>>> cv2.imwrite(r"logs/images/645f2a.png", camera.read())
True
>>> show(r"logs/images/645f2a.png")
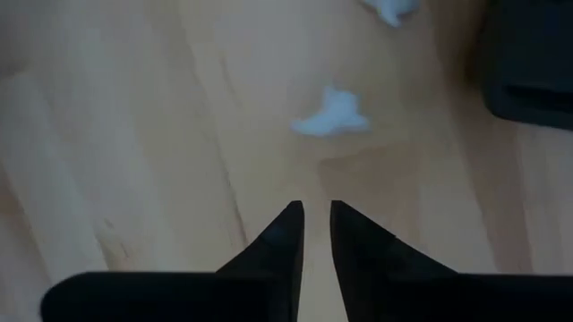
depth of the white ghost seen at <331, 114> Depth: 5.5 in.
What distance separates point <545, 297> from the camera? It's roughly 1.4 in from the lens.
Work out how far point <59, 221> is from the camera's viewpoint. The depth is 6.7 in.
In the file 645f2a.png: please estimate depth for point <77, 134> Close to 6.2 in.
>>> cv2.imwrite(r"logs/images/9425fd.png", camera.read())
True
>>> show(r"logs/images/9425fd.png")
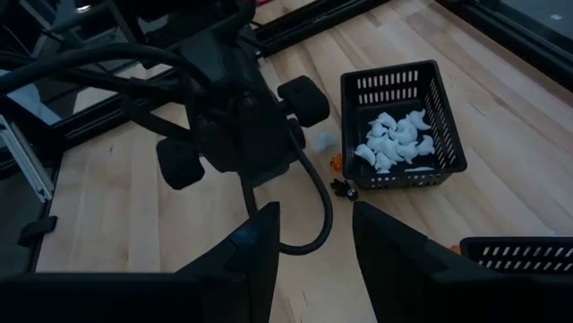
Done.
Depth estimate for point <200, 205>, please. Maybe 15.3 in.
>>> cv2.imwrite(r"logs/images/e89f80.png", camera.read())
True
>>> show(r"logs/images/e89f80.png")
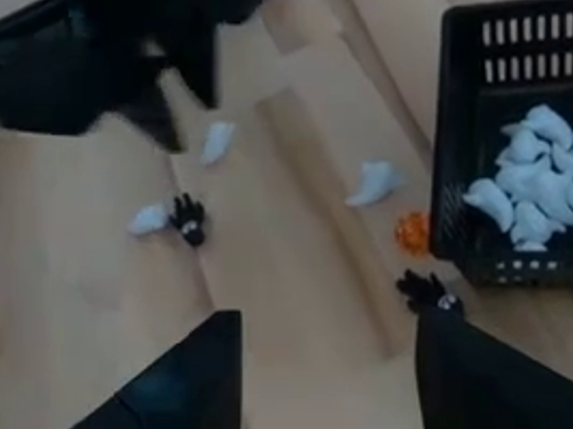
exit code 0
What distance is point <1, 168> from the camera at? The camera is 19.5 in from point <1, 168>.
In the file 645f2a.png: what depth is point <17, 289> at Estimated at 7.3 in.
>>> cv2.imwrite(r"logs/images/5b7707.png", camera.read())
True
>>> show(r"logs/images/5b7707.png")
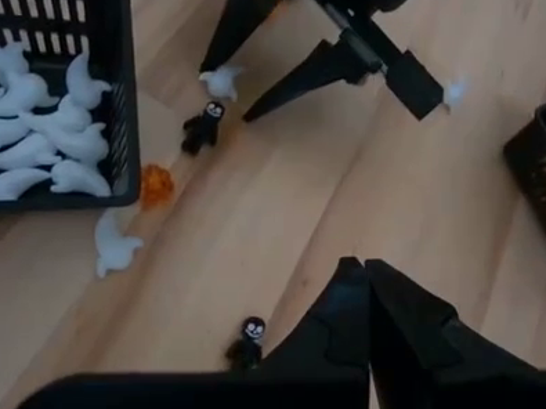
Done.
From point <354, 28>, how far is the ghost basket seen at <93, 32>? Roughly 5.5 in.
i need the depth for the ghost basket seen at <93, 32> I'd say 9.7 in.
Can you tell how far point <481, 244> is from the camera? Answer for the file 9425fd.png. Approximately 8.8 in.
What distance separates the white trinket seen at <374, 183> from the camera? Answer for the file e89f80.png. About 15.5 in.
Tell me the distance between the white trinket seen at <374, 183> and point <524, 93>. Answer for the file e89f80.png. approx 3.8 in
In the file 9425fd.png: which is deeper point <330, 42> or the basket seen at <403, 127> point <330, 42>
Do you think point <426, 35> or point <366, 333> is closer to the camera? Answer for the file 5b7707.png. Point <366, 333>, I think.
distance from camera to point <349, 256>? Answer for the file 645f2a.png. I'd estimate 3.2 in.
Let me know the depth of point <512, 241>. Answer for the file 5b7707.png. Looks like 12.9 in.
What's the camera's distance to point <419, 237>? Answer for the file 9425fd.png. It's about 3.0 in away.
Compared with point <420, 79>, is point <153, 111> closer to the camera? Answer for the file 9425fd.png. No.
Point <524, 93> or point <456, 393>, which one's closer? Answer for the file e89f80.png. Should be point <456, 393>.
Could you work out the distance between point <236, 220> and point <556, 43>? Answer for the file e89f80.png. approx 7.8 in
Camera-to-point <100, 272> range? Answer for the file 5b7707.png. 9.5 in, roughly.
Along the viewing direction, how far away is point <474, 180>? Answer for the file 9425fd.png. Looks like 12.2 in.
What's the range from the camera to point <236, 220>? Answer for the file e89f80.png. That's 16.1 in.
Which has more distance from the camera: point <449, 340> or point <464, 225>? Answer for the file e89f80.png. The more distant is point <464, 225>.
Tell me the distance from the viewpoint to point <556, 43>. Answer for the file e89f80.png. Somewhere near 14.8 in.
